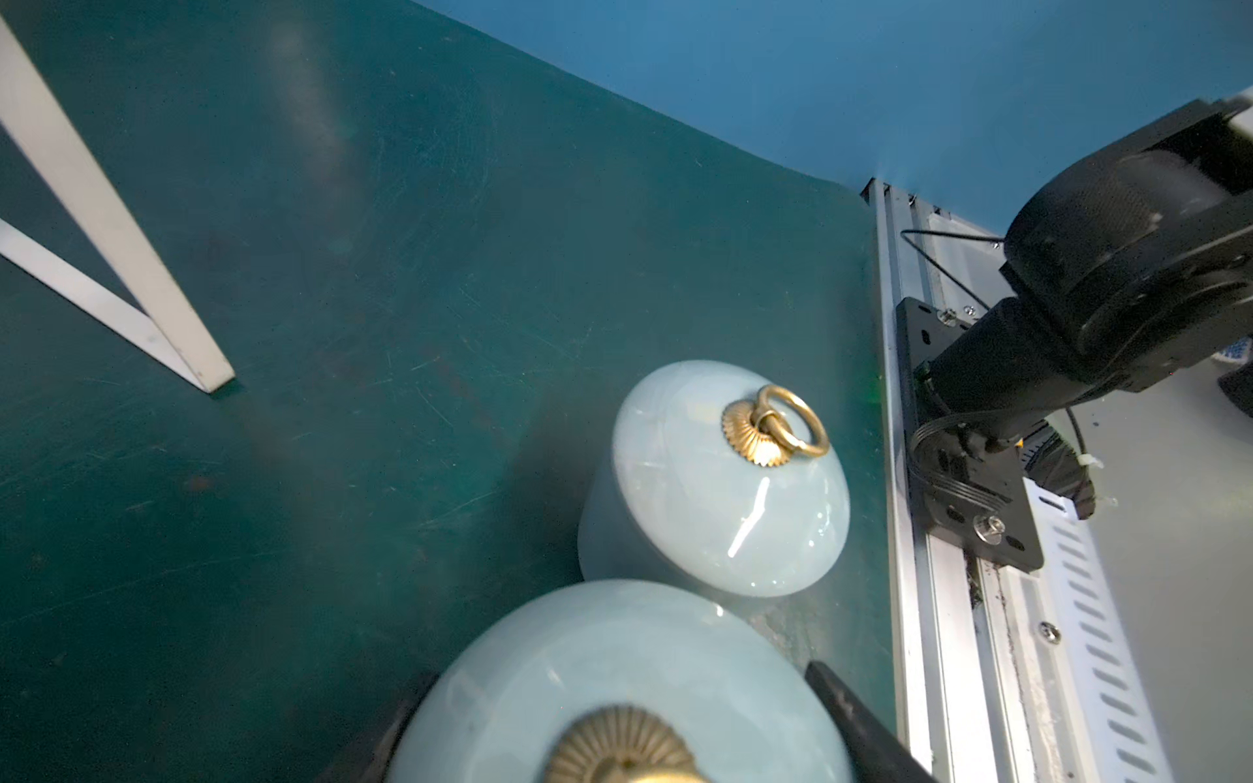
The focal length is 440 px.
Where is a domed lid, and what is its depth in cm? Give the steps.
Position in the image: (750, 526)
Opposite edges: (618, 415), (843, 541)
Apparent span = sqrt((843 - 618)**2 + (541 - 415)**2) = 258 px
True span ~ 6.9 cm
Depth = focal length * true span / apparent span = 440 * 6.9 / 258 = 11.8 cm
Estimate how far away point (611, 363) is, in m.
0.231
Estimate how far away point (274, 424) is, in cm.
17.1
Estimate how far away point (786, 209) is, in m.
0.365
